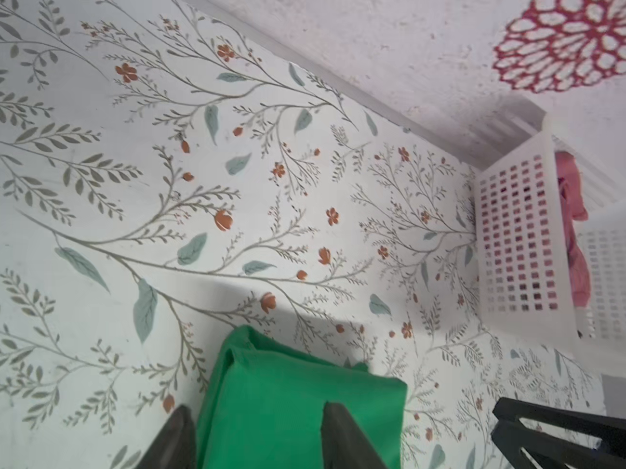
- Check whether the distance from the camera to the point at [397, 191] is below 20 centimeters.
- no
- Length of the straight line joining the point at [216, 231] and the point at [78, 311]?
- roughly 10.8 centimeters
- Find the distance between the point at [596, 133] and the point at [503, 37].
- It's about 25.0 centimeters.
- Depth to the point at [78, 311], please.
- It's roughly 18.5 centimeters from the lens.
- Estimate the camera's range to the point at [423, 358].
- It's about 37.3 centimeters away.
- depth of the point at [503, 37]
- 36.9 centimeters from the camera.
